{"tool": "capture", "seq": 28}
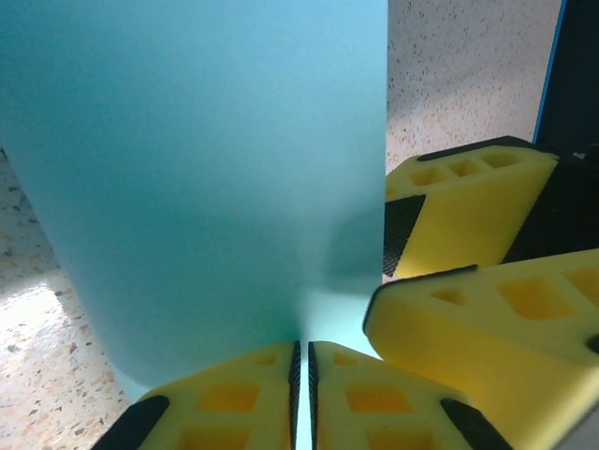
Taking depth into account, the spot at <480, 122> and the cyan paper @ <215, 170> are 314 mm apart.
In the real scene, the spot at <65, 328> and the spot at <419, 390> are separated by 101 mm, point to point.
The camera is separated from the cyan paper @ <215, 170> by 81 mm.
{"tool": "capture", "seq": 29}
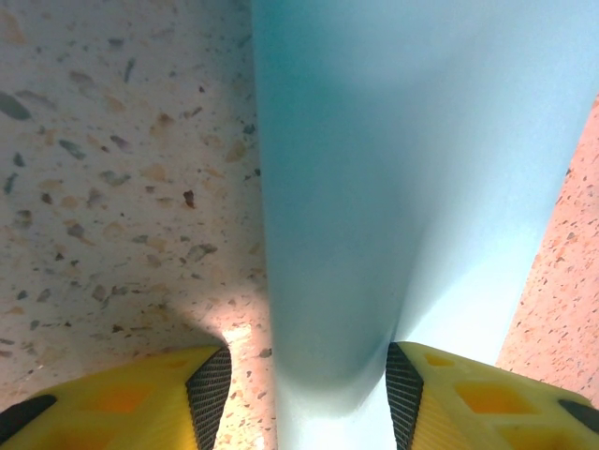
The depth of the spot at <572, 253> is 125 mm.
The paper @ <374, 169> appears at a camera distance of 76 mm.
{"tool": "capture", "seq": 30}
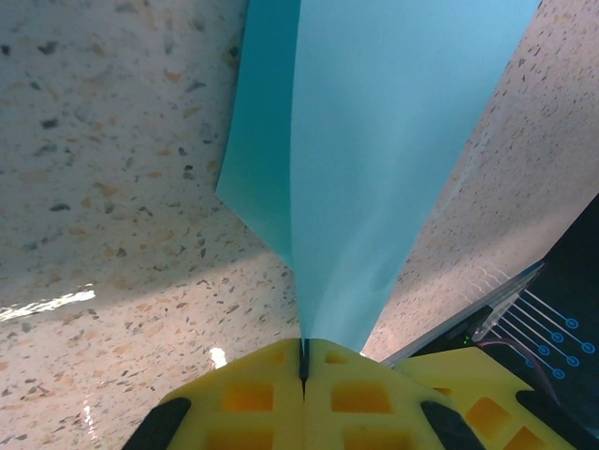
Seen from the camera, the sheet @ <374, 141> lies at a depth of 98 mm.
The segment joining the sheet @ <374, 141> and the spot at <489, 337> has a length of 752 mm.
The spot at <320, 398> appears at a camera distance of 63 mm.
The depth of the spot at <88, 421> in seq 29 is 58 mm.
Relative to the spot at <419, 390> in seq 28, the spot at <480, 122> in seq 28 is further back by 259 mm.
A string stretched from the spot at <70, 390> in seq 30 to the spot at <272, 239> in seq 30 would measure 67 mm.
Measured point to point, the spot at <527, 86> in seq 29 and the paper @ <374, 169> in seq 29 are 41 mm apart.
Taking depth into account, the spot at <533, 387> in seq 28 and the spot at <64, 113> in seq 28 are 103 mm apart.
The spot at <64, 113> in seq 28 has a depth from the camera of 75 mm.
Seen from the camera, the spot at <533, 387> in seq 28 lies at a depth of 61 mm.
